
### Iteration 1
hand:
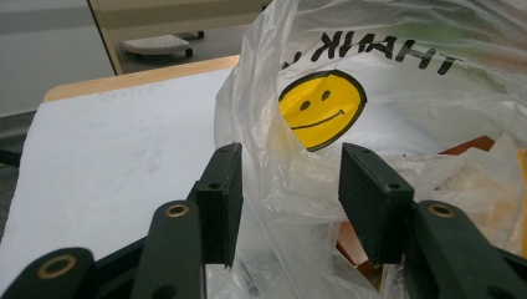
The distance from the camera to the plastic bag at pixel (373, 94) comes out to 26 cm.
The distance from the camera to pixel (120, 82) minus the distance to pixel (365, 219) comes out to 34 cm.
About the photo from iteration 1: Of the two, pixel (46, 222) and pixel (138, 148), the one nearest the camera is pixel (46, 222).
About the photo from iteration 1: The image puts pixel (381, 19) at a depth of 19 cm.

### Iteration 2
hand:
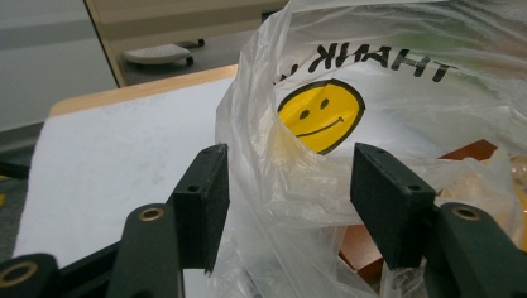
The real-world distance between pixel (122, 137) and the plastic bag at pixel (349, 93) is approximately 27 cm.
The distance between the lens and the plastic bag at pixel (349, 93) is 26 cm.

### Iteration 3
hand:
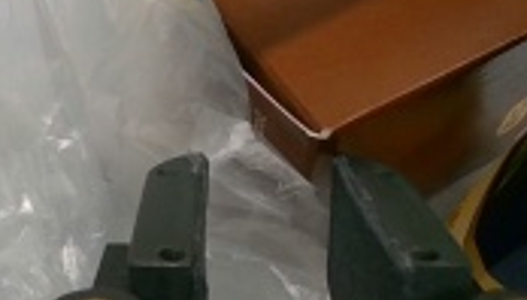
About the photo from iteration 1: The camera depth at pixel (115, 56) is 126 cm.
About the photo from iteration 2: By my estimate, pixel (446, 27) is 19 cm from the camera.
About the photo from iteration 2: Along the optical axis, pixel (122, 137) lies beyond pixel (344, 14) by 15 cm.
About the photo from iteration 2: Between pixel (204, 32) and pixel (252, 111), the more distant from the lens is pixel (204, 32).
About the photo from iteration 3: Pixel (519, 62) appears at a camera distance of 11 cm.
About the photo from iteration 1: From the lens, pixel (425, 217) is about 6 cm away.
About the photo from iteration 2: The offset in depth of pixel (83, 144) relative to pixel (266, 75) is 17 cm.
